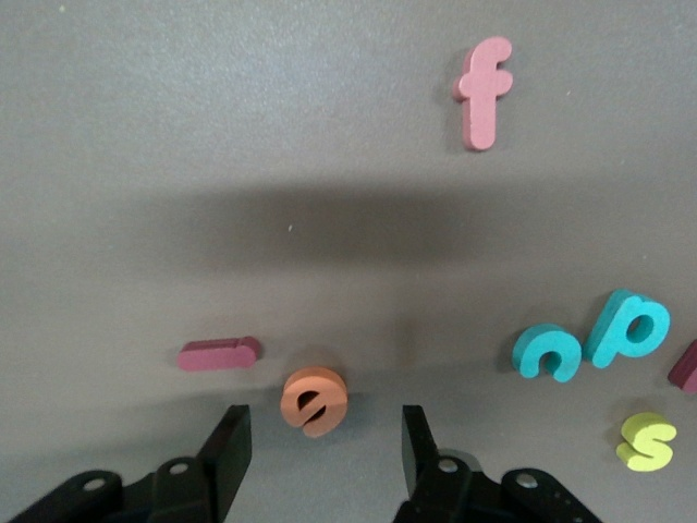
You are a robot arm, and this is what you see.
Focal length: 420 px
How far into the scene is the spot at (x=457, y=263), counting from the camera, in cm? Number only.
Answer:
15.4
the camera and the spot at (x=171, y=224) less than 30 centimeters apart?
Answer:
Yep.
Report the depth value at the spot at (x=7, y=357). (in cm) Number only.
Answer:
15.2
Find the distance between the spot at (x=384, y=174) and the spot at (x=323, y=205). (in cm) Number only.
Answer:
2.3
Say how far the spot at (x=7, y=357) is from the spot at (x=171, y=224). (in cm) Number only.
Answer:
8.0
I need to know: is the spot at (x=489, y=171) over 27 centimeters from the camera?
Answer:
Nope.
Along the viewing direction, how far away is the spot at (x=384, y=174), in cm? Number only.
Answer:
14.3
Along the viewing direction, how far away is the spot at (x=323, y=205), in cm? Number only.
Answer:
14.5
